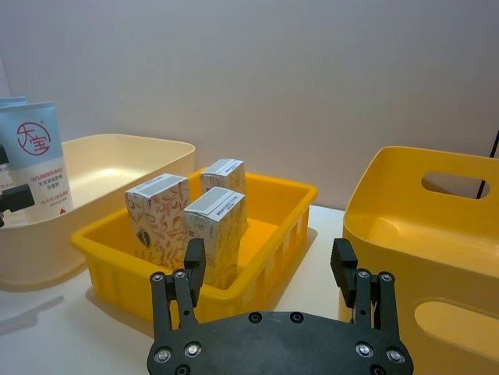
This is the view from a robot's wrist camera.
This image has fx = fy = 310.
A gripper closing on the red circular logo needs an opening of about 0.048 metres.
The Euclidean distance from the red circular logo at pixel [33, 137] to the small white carton at pixel [214, 218] measures 0.340 metres.
Between the small white carton at pixel [214, 218] and the red circular logo, the object deeper in the scene is the red circular logo.
